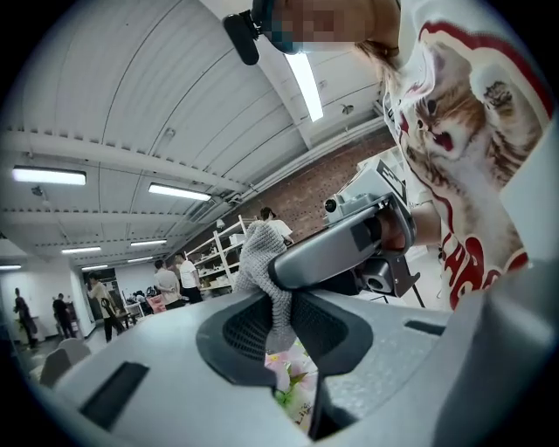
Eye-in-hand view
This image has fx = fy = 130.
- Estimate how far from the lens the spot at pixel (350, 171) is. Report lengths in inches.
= 102.0
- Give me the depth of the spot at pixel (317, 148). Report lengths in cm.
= 246.7
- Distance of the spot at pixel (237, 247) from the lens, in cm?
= 329.9
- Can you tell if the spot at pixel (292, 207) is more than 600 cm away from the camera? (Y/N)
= N
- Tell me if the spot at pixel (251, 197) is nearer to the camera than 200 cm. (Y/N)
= N
